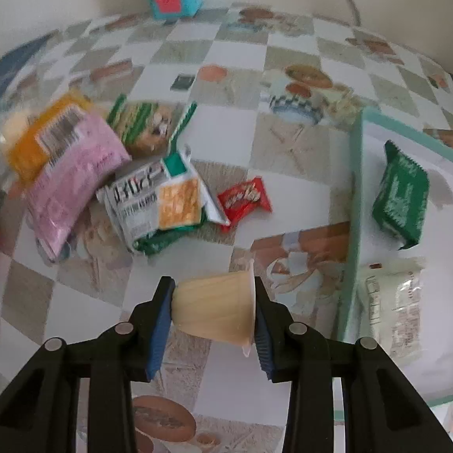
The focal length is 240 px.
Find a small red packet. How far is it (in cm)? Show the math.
Pixel: (245, 202)
Endpoints: (233, 185), (246, 215)
Apparent size = √((246 - 233)² + (215 - 185)²) = 33 px
Physical size ≈ 2.2 cm
Distance from the camera = focal length · physical size / apparent size = 240 · 2.2 / 33 = 16.0 cm
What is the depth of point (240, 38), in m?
0.24
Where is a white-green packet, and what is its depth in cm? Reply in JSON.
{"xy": [160, 206], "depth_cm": 14.7}
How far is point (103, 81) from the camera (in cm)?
23.5
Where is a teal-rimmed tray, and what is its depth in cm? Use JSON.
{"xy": [358, 195], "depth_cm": 14.0}
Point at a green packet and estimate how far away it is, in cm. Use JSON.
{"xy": [400, 198], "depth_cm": 13.1}
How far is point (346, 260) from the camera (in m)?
0.15
